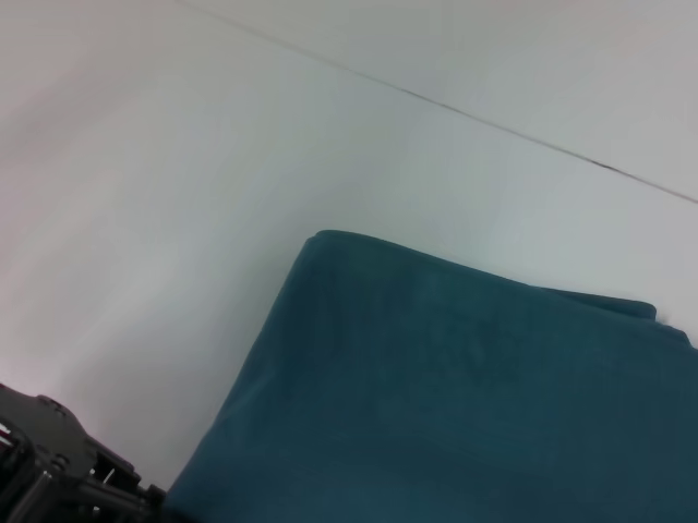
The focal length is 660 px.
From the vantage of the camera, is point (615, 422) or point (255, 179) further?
point (255, 179)

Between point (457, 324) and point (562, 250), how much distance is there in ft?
0.266

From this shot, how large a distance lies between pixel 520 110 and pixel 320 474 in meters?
0.274

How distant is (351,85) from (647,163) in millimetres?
203

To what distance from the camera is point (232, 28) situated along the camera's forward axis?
523mm

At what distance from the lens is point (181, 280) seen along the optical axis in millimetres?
386

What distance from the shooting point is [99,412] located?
1.120ft

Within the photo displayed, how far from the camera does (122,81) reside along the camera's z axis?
0.497 m

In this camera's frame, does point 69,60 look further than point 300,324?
Yes

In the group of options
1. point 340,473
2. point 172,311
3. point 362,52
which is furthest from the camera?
point 362,52

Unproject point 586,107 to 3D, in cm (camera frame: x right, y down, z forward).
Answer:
(15.1, -10.3, 43.8)

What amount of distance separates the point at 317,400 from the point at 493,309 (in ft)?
0.341

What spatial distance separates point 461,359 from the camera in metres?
0.332

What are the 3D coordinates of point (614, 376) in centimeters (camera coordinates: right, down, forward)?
(12.5, 5.5, 32.2)

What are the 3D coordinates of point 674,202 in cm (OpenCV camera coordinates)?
(18.5, -3.5, 38.7)

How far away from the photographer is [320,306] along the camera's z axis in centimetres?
34.7

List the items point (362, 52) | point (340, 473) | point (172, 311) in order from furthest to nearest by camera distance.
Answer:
point (362, 52), point (172, 311), point (340, 473)

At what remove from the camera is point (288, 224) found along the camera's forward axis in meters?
0.403

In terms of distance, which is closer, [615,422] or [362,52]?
[615,422]

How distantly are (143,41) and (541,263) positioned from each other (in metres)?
0.356

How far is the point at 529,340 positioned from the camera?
0.336 meters

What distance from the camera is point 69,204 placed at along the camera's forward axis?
1.407ft

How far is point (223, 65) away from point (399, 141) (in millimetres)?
158
